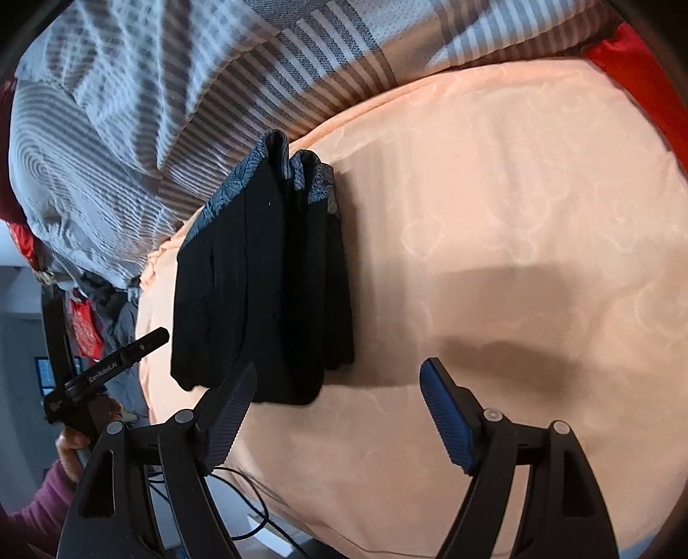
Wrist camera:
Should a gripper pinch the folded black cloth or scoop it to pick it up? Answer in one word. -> Pinch
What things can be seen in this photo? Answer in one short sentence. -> A folded black cloth item with a patterned edge, a peach sheet, striped grey fabric, some red fabric, black cables, a person's hand and a black gripper.
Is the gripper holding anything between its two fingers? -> No, it's empty.
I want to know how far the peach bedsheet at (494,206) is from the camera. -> 142 mm.
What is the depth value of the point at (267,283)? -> 152 mm.
